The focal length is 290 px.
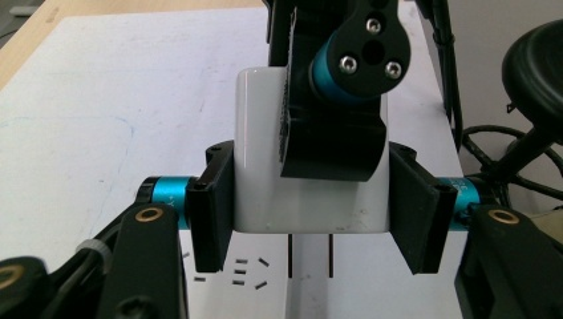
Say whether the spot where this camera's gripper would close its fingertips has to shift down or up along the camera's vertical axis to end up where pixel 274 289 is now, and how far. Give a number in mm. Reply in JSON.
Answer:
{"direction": "down", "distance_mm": 70}

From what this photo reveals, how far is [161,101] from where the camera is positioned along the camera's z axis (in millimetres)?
308

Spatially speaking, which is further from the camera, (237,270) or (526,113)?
(526,113)

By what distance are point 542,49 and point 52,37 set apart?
78.7 centimetres

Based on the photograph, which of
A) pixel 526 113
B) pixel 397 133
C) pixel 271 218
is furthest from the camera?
pixel 526 113

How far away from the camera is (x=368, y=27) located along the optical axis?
0.236ft

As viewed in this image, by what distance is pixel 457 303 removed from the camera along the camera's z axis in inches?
7.21

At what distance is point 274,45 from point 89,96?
30.0cm

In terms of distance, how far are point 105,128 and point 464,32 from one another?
4.551 ft

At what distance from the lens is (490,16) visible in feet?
4.012

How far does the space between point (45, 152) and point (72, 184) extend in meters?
0.059

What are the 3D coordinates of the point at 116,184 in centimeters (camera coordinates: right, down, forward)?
(-14.9, 2.2, 25.9)

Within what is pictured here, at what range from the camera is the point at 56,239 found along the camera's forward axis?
0.235m

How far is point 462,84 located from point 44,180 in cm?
121.1

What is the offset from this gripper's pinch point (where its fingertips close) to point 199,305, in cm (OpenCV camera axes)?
(-5.9, 8.0, 5.8)

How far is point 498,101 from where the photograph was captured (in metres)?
0.987

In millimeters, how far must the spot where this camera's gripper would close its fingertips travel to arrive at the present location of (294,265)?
115

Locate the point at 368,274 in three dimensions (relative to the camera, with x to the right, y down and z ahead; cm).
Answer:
(6.0, 7.9, 19.8)

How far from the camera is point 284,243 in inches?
7.33

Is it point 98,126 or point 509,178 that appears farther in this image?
point 509,178

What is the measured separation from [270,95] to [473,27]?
4.847 feet

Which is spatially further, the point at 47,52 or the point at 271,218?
the point at 47,52

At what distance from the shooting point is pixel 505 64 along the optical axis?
53.4 centimetres

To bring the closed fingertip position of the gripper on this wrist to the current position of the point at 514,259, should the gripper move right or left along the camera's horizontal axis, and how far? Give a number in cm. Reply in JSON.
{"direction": "right", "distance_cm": 3.4}

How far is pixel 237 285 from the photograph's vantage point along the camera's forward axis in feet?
0.577

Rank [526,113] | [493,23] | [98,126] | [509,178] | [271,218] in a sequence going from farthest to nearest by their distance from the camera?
[493,23] > [509,178] > [526,113] > [98,126] > [271,218]

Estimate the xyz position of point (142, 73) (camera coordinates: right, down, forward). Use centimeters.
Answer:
(-16.3, -10.1, 33.6)
